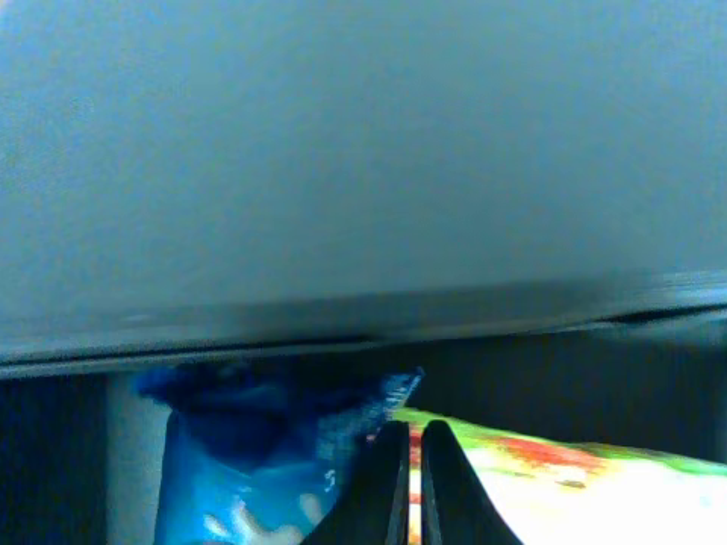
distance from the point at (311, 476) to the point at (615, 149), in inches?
3.2
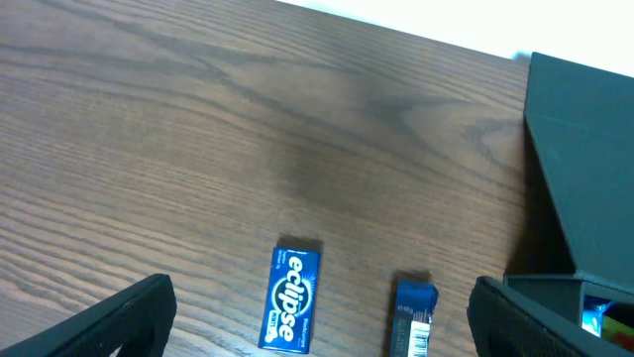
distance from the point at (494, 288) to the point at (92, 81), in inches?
15.2
